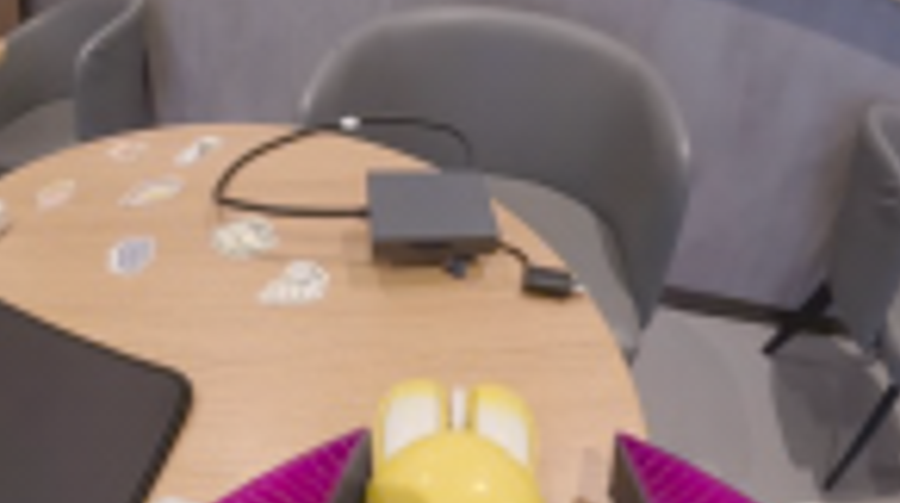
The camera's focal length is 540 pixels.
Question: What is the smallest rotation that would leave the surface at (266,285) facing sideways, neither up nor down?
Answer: ~90°

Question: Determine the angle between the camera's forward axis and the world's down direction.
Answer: ~54°

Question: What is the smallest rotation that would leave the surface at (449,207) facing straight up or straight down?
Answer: ~11°

